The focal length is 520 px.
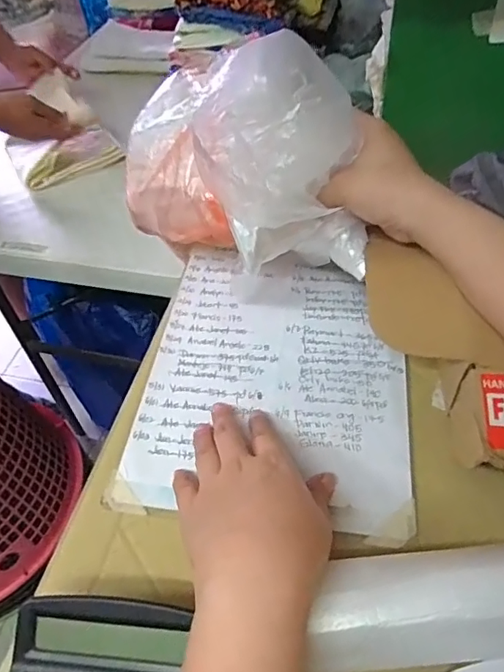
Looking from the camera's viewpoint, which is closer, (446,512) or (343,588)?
(343,588)

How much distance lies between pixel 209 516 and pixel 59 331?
0.976 meters

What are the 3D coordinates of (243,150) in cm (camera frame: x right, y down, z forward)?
(-0.5, -12.1, 34.0)

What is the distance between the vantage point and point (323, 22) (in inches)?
44.58

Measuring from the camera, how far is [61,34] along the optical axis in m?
1.445

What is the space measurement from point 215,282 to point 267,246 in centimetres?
13.2

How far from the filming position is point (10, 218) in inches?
34.68

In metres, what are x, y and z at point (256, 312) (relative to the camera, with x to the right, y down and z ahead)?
(0.004, -0.022, 0.492)

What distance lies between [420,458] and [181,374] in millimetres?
205

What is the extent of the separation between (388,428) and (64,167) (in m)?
0.789

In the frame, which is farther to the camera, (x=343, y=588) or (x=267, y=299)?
(x=267, y=299)

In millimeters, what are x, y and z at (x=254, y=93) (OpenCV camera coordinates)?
(2, -151, 324)

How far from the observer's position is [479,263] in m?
0.351

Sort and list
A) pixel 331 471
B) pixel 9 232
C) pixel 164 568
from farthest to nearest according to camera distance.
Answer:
1. pixel 9 232
2. pixel 331 471
3. pixel 164 568

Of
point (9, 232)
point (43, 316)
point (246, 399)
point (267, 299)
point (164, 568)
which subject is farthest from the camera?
point (43, 316)

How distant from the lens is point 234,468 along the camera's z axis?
1.080 ft

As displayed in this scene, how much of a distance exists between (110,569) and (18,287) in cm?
96.0

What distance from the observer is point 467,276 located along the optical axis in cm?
36.0

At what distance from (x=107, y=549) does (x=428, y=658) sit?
0.212 m

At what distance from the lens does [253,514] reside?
27.9 centimetres

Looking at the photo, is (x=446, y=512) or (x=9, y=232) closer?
(x=446, y=512)

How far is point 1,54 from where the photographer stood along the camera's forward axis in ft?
3.299

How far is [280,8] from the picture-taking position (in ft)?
3.086
